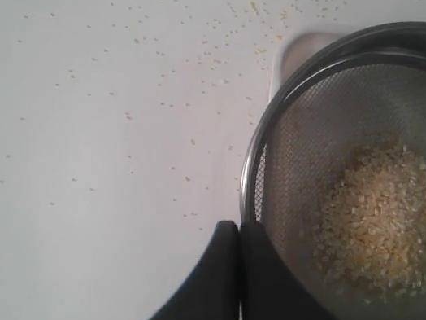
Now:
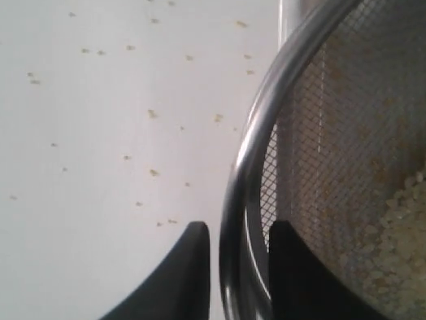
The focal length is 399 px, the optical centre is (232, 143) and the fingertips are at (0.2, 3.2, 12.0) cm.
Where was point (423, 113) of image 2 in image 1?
[343, 152]
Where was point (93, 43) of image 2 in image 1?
[167, 100]
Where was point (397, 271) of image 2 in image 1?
[333, 244]
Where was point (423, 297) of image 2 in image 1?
[349, 265]
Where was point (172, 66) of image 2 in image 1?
[209, 117]
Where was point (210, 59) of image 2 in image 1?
[230, 115]
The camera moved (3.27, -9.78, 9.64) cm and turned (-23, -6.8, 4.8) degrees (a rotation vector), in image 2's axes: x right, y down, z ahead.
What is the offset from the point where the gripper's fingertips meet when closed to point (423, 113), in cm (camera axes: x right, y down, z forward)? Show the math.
Same point in image 1: (343, 152)
Lens distortion: small
Without the rotation = (343, 152) rotated by (23, 6.8, -4.8) degrees = (401, -33)
Shift in y = -33 - 113 = -146 px
Pixels from centre = -33 - 143 = -176 px
Depth = (focal length * move down - pixels from centre * move ahead) / shift = (399 * (-9.78) - (-176) * 9.64) / (-146) = (-3902.22 - (-1696.64)) / (-146) = -2205.58 / (-146) = 15.1 cm
Right of the camera = (x - centre x) * depth / focal length = (423 - 232) * 15.1 / 399 = 7.2 cm
Down from the camera = (y - centre y) * depth / focal length = (113 - 143) * 15.1 / 399 = -1.1 cm
Offset = (right, down, depth) - fingertips = (7.2, -1.1, 15.1) - (0.2, 3.2, 12.0) = (7.0, -4.3, 3.1) cm
Between the fingers? no
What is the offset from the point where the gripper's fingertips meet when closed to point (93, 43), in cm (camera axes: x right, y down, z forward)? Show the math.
Same point in image 1: (167, 100)
Lens distortion: small
Without the rotation = (167, 100) rotated by (23, 6.8, -4.8) degrees = (199, -73)
Shift in y = -73 - 43 = -116 px
Pixels from centre = -73 - 143 = -216 px
Depth = (focal length * move down - pixels from centre * move ahead) / shift = (399 * (-9.78) - (-216) * 9.64) / (-116) = (-3902.22 - (-2082.24)) / (-116) = -1819.98 / (-116) = 15.7 cm
Right of the camera = (x - centre x) * depth / focal length = (93 - 232) * 15.7 / 399 = -5.5 cm
Down from the camera = (y - centre y) * depth / focal length = (43 - 143) * 15.7 / 399 = -3.9 cm
Offset = (right, down, depth) - fingertips = (-5.5, -3.9, 15.7) - (0.2, 3.2, 12.0) = (-5.7, -7.1, 3.7) cm
Between the fingers? no
